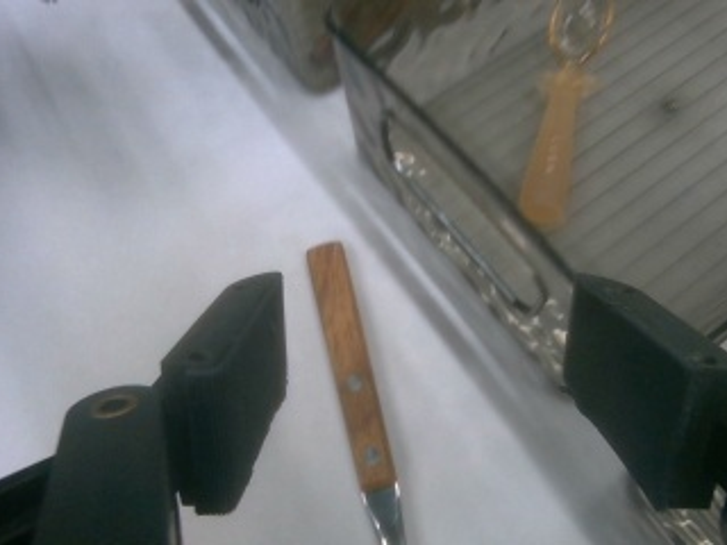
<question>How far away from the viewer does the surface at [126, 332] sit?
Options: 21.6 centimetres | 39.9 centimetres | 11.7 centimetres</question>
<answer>21.6 centimetres</answer>
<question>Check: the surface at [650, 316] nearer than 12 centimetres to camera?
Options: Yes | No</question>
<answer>Yes</answer>
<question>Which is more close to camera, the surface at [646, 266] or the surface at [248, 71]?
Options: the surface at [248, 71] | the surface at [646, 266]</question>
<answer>the surface at [646, 266]</answer>
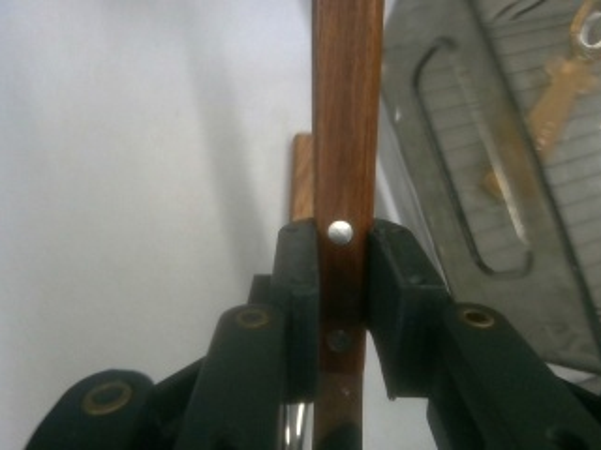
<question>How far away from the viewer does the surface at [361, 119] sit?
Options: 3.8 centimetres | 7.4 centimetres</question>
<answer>7.4 centimetres</answer>
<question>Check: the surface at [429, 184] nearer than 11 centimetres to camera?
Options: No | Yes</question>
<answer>No</answer>
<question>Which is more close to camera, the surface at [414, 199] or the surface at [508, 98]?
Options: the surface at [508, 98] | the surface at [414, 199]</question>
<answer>the surface at [508, 98]</answer>
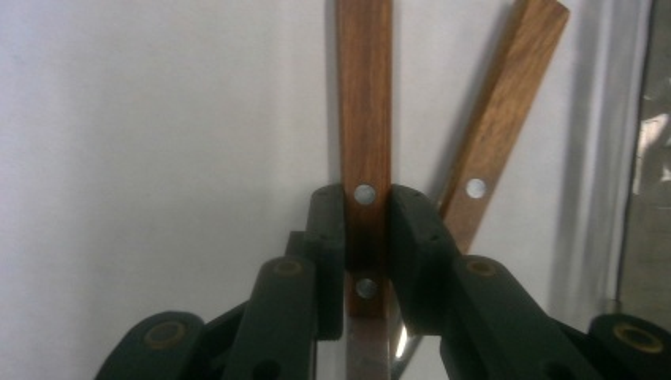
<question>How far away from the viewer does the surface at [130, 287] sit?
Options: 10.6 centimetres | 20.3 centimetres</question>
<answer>10.6 centimetres</answer>
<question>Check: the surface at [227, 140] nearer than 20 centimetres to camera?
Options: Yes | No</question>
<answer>Yes</answer>
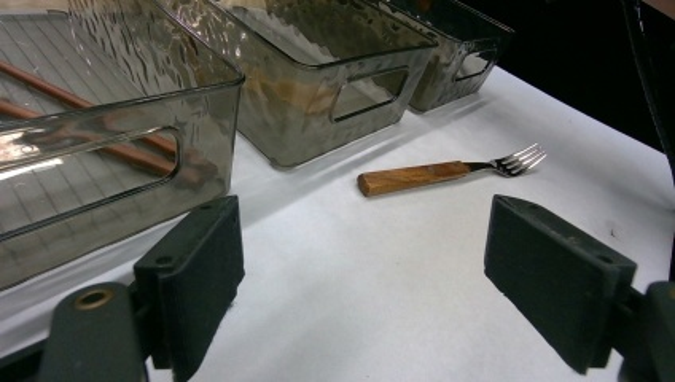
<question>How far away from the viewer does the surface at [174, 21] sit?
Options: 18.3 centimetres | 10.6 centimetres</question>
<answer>18.3 centimetres</answer>
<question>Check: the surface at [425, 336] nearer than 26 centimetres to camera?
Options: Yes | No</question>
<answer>Yes</answer>
